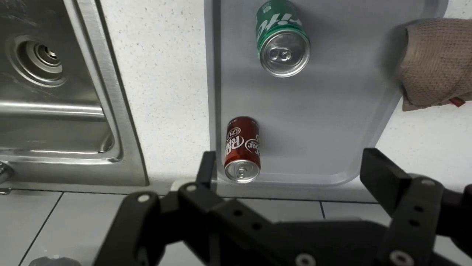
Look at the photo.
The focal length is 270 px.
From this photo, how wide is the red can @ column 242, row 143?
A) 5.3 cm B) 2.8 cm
A

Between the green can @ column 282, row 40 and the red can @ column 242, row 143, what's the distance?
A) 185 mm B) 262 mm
A

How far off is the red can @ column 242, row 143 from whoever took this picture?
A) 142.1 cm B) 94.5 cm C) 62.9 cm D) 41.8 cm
D

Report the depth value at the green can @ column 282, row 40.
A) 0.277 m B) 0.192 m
A

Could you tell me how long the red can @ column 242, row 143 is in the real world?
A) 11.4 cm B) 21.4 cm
A

